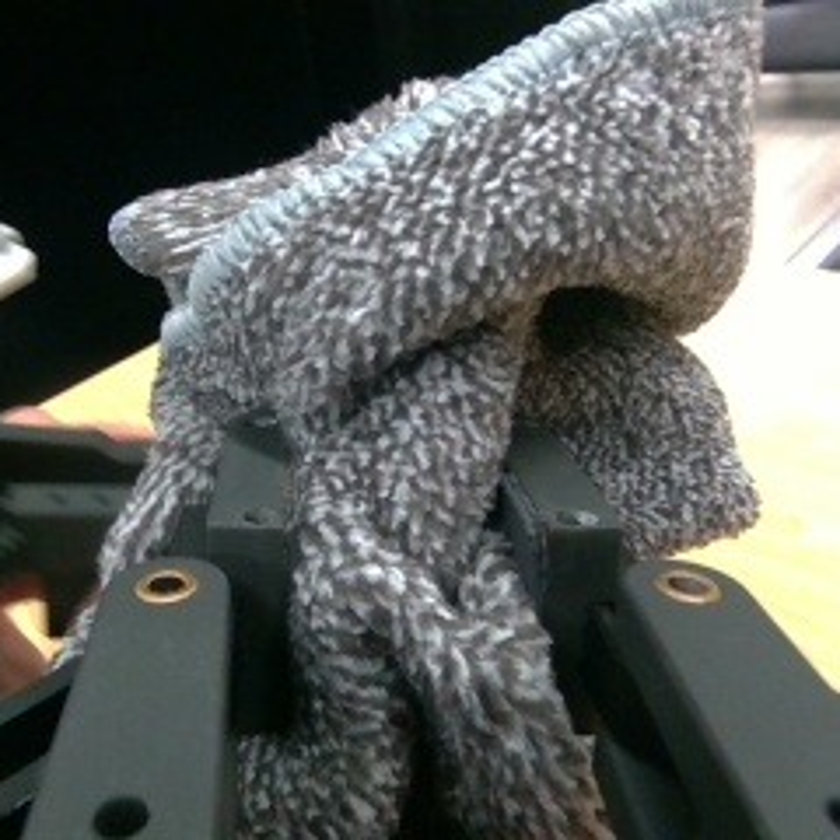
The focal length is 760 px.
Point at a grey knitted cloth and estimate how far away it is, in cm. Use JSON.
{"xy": [442, 281], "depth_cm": 7.8}
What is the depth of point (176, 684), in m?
0.06
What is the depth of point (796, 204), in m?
2.07
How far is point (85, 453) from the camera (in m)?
0.19
